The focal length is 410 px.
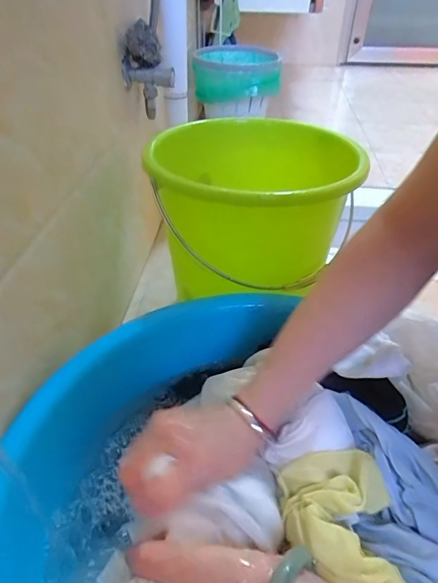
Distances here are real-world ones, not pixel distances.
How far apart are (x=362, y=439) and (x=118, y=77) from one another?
639mm

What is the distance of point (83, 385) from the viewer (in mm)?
450

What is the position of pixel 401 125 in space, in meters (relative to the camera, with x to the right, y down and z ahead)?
(0.654, -0.596, 1.456)

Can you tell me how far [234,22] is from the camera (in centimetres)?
143.9

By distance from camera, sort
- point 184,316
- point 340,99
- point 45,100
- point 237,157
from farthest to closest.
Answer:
point 340,99 → point 237,157 → point 184,316 → point 45,100

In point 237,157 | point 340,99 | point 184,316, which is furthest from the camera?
point 340,99

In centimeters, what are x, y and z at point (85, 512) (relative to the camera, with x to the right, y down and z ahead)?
(-13.5, 22.4, 41.3)

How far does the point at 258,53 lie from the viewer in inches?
50.56

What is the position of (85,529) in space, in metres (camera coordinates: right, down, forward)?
(-0.132, 0.234, 0.400)

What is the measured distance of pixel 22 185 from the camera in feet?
1.274

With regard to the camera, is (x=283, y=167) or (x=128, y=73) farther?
(x=283, y=167)

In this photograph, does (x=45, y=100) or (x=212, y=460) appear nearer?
(x=212, y=460)

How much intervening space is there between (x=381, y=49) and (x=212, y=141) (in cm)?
206.1

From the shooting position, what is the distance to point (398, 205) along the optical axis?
332 millimetres

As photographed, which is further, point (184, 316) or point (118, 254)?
point (118, 254)

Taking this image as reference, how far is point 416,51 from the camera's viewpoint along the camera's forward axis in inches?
86.24

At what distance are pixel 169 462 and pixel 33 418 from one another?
6.98 inches

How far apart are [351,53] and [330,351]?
2.354 meters

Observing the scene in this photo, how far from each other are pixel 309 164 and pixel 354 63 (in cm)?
186.4

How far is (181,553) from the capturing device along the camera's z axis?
27.7 cm

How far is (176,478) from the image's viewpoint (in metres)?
0.298

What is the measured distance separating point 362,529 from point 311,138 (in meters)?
0.636

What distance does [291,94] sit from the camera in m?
2.024
